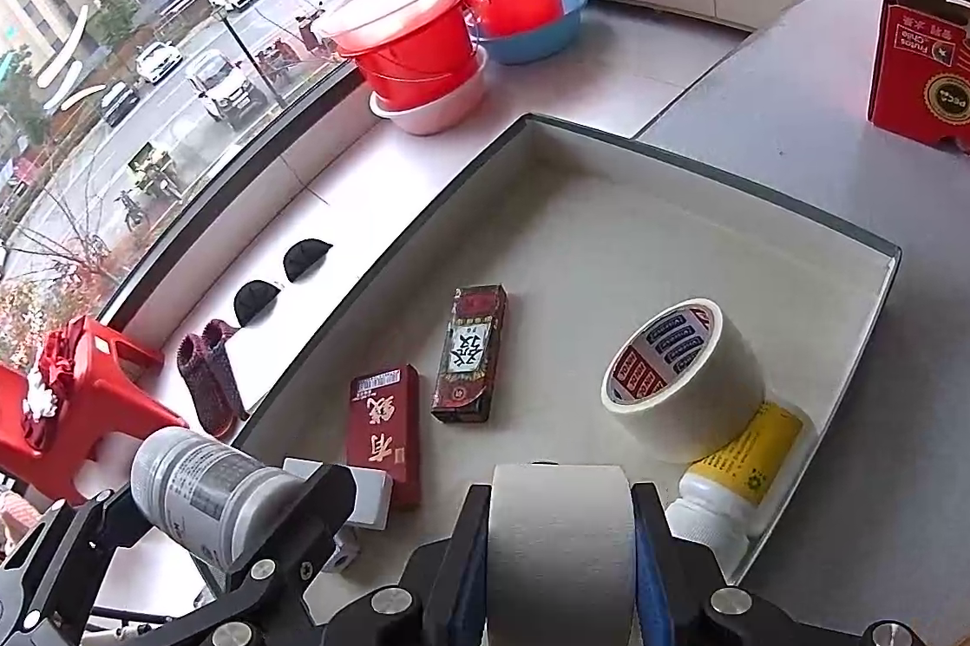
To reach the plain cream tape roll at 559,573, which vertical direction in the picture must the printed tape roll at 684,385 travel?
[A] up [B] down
B
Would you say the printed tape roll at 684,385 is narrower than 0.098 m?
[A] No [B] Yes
B
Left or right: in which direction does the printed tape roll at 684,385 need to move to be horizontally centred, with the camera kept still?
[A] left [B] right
A
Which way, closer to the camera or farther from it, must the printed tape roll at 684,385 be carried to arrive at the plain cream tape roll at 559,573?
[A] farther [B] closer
B
